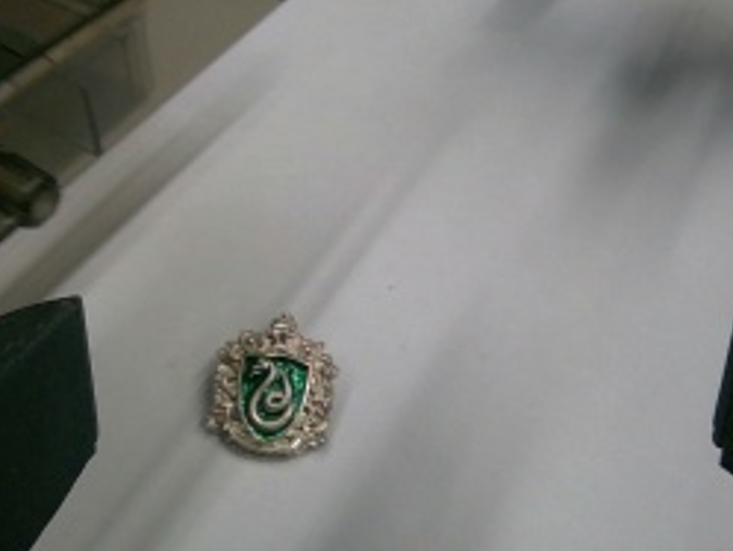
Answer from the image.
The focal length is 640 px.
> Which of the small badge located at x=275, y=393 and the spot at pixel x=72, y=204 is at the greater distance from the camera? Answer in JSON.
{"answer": "spot at pixel x=72, y=204"}
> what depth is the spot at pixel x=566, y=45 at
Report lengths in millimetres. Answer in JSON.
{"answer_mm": 308}
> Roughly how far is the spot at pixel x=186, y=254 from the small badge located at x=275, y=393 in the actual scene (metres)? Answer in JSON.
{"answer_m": 0.062}
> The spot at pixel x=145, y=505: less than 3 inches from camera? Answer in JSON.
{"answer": false}
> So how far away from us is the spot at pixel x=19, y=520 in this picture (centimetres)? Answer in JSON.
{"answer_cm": 6.9}
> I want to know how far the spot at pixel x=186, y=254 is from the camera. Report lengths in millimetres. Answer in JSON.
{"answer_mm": 209}
